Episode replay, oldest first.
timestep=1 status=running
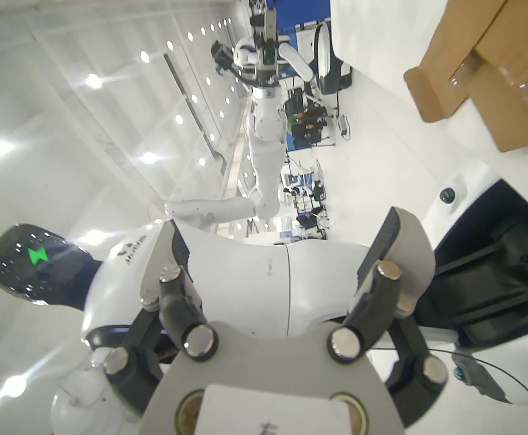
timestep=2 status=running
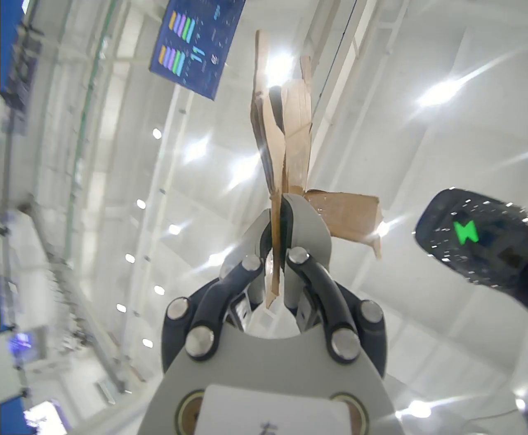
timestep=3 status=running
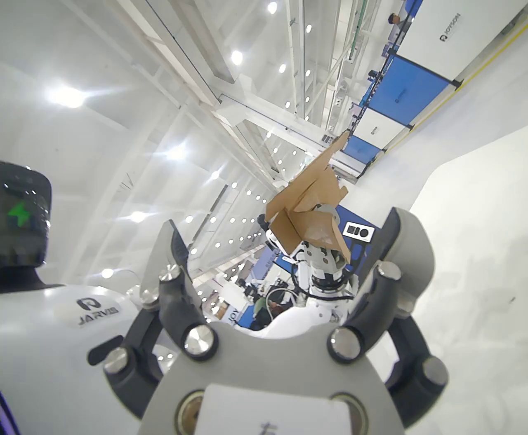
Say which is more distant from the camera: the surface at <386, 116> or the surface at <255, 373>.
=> surface at <386, 116>
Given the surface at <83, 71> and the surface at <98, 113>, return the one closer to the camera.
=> surface at <83, 71>
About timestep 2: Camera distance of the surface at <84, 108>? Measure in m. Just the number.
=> 4.52
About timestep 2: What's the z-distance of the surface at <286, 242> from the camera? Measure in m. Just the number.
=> 0.11
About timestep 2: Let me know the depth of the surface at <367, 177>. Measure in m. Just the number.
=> 4.48
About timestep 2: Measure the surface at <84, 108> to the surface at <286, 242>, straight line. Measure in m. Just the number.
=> 6.93
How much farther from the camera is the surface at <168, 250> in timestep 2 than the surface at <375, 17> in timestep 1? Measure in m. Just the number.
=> 4.97
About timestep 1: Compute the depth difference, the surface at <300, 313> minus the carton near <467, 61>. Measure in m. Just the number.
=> 0.21
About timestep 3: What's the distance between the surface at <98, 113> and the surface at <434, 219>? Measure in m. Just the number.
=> 4.74
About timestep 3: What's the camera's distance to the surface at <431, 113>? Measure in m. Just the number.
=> 3.54
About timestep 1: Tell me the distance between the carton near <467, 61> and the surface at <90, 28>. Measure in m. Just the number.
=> 6.14
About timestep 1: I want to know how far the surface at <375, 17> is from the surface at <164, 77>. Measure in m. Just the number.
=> 6.76
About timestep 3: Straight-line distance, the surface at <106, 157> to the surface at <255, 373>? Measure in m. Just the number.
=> 5.01
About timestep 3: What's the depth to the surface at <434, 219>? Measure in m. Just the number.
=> 0.56
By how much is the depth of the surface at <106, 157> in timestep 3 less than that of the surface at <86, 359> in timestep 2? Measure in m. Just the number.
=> 1.14
